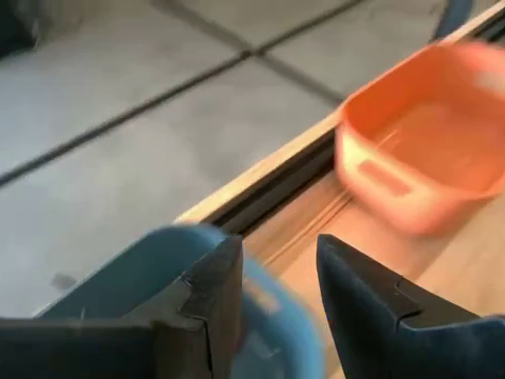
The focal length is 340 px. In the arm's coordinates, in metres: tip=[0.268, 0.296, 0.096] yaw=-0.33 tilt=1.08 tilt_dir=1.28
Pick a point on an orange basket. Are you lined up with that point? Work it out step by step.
Orange basket: at (447, 121)
Going straight down, the gripper lands at: (284, 316)
Error right in the picture: about 0.151 m
Error up in the picture: about 0.181 m
Picture right, in the arm's axes = (cos(yaw), sin(yaw)) = (cos(-0.33), sin(-0.33)) = (0.946, -0.324)
Picture up, in the arm's axes = (-sin(yaw), cos(yaw)) = (0.324, 0.946)
Move = error right * picture right + error up * picture up = 0.151 * (0.946, -0.324) + 0.181 * (0.324, 0.946) = (0.201, 0.122) m
Goal = tip + move = (0.268, 0.296) + (0.201, 0.122) = (0.469, 0.418) m
Length of the move = sqrt(0.201^2 + 0.122^2) = 0.235 m
Lined up (within 0.02 m)? 0.235 >= 0.02, so no
